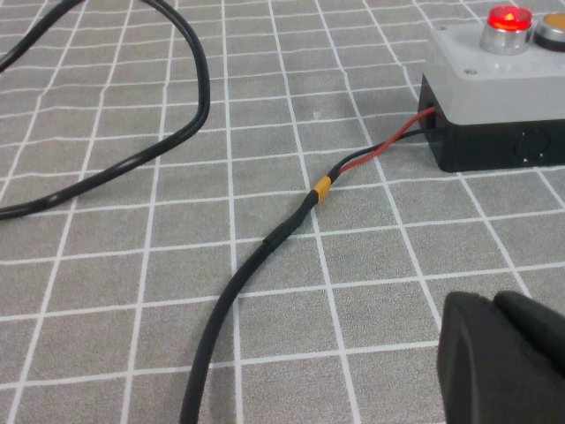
Could you estimate how far pixel <469, 234> is from the camera?

29.9 cm

Find the depth of pixel <197, 259>.

29.5 cm

What distance separates pixel <23, 227> from the camera?

32.1 cm

Estimate how far from the lens pixel <375, 300> is.

26.8 cm

